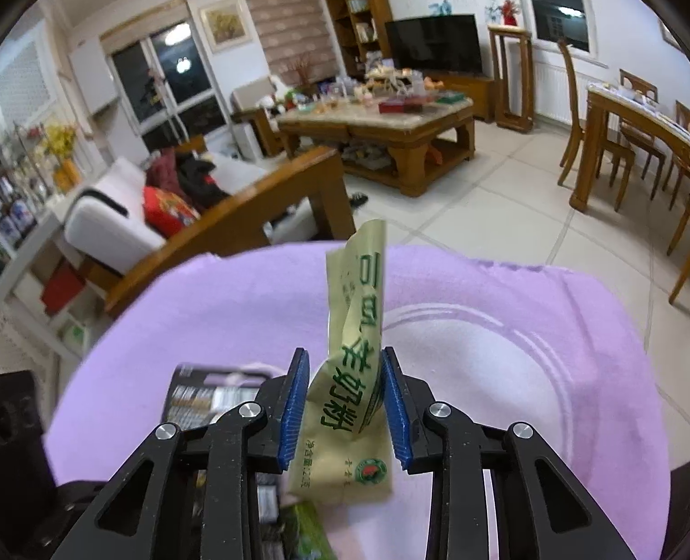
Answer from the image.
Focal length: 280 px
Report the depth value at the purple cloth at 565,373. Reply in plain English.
It's about 12.3 centimetres away.
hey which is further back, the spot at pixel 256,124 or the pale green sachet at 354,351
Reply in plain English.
The spot at pixel 256,124.
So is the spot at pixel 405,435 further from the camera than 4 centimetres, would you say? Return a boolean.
True
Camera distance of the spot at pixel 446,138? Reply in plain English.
Depth: 192.3 centimetres.
